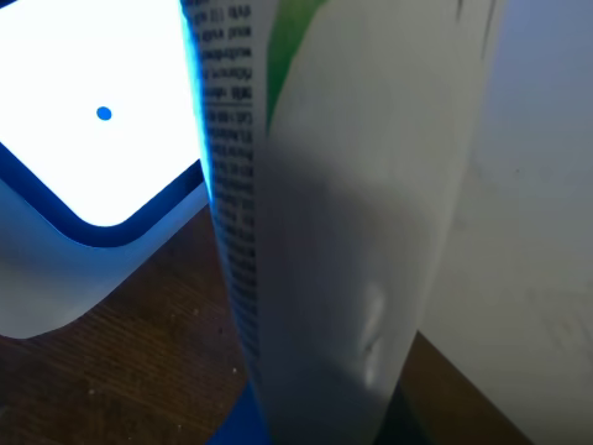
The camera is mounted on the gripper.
Are the camera and point (507, 80) separated by more than 130 millimeters? (Y/N)
Y

Are the camera and point (26, 272) separated by more than 200 millimeters? (Y/N)
N

Are the camera and point (491, 216) separated by more than 100 millimeters? (Y/N)
Y

Are the camera and point (100, 308) separated by more than 100 millimeters? (Y/N)
Y

Are the camera and point (584, 147) separated by more than 100 millimeters? (Y/N)
Y

